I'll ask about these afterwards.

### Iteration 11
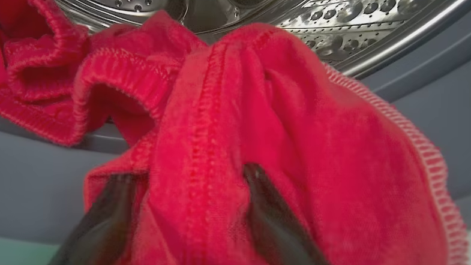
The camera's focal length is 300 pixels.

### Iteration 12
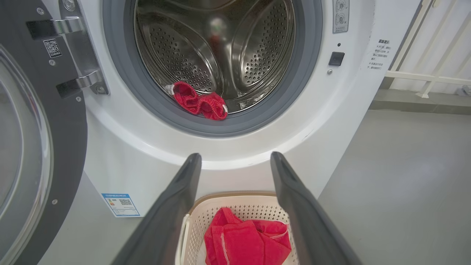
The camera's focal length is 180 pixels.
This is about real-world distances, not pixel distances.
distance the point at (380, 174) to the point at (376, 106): 0.641 m
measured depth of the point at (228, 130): 0.380 m
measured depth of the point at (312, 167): 0.436 m
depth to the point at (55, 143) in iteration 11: 0.122 m
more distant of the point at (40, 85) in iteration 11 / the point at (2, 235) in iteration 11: the point at (40, 85) in iteration 11
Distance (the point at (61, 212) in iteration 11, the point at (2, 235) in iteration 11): 0.021 m
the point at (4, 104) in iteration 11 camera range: 0.111 m
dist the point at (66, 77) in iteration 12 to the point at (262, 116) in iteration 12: 0.317 m
